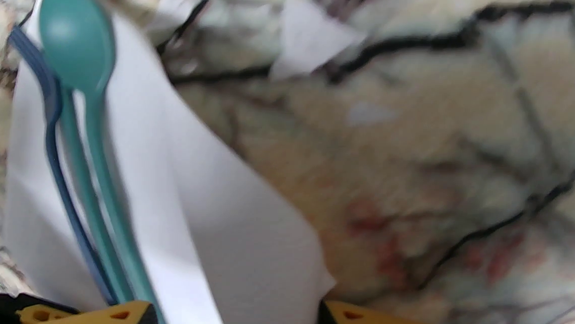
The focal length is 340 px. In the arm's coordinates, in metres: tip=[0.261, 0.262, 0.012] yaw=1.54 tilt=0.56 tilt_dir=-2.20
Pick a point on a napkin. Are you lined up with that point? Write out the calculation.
Napkin: pixel (209, 206)
Going straight down, the gripper lands at: (254, 281)
Gap right in the image ≈ -0.016 m
Gap up in the image ≈ 0.022 m
Image right, in the arm's axes = (cos(yaw), sin(yaw)) = (cos(1.54), sin(1.54)) = (0.031, 1.000)
Image up, in the arm's axes = (-sin(yaw), cos(yaw)) = (-1.000, 0.031)
Move = gap right · image right + gap up · image up = -0.016 · (0.031, 1.000) + 0.022 · (-1.000, 0.031) = (-0.022, -0.015) m
Goal = tip + move = (0.261, 0.262) + (-0.022, -0.015) = (0.239, 0.247) m
Distance to move = √((-0.022)² + (-0.015)²) = 0.027 m
Lined up (within 0.02 m)? 0.027 ≥ 0.02, so no
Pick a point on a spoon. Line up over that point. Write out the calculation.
Spoon: pixel (77, 35)
Going straight down, the gripper lands at: (254, 281)
Gap right in the image ≈ -0.065 m
Gap up in the image ≈ 0.077 m
Image right, in the arm's axes = (cos(yaw), sin(yaw)) = (cos(1.54), sin(1.54)) = (0.031, 1.000)
Image up, in the arm's axes = (-sin(yaw), cos(yaw)) = (-1.000, 0.031)
Move = gap right · image right + gap up · image up = -0.065 · (0.031, 1.000) + 0.077 · (-1.000, 0.031) = (-0.079, -0.063) m
Goal = tip + move = (0.261, 0.262) + (-0.079, -0.063) = (0.182, 0.199) m
Distance to move = √((-0.079)² + (-0.063)²) = 0.101 m
Lined up to begin with (within 0.02 m)? 0.101 ≥ 0.02, so no
